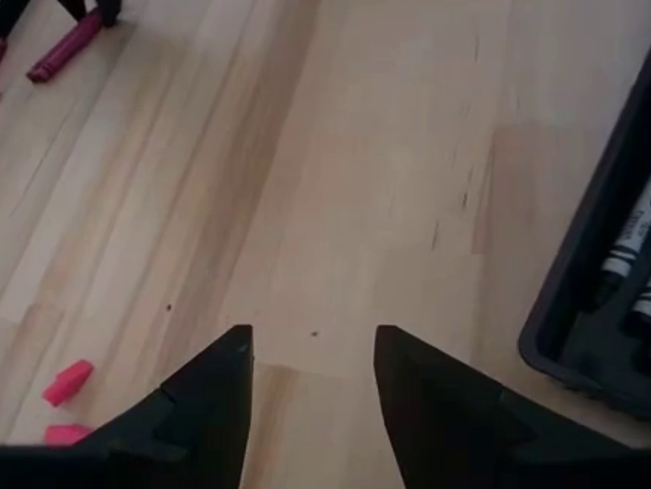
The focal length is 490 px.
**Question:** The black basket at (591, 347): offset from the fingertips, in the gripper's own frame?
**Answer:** It's 10.8 centimeters to the right, 3.6 centimeters down and 6.7 centimeters forward.

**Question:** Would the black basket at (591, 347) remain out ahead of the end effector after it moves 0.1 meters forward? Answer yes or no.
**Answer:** no

